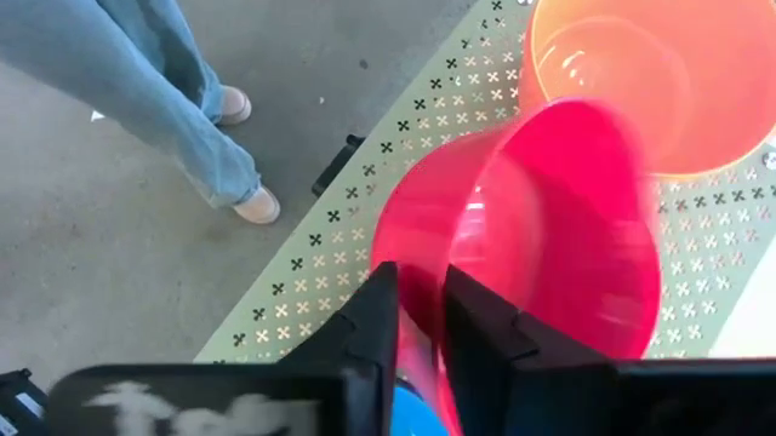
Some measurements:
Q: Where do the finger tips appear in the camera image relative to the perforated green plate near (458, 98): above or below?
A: below
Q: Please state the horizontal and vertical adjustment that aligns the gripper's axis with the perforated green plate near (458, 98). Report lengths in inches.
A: right: 1.2, up: 1.5
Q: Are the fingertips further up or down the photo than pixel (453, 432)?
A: up
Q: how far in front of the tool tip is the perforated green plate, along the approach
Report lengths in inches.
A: 5.6
